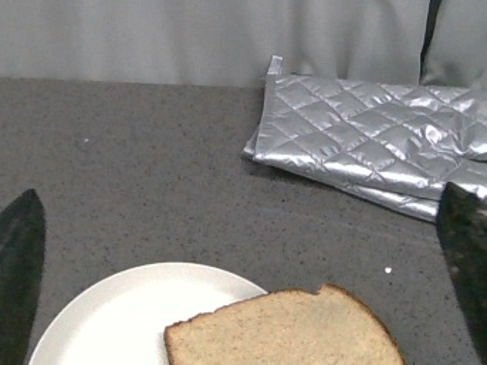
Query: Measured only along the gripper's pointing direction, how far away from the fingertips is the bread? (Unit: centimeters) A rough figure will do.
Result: About 15 cm along the axis.
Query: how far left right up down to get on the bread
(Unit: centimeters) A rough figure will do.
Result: 6 cm to the right and 25 cm down to line up with the bread.
